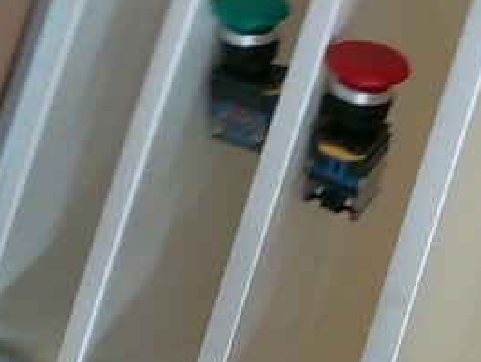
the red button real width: 0.024 m
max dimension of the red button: 0.036 m
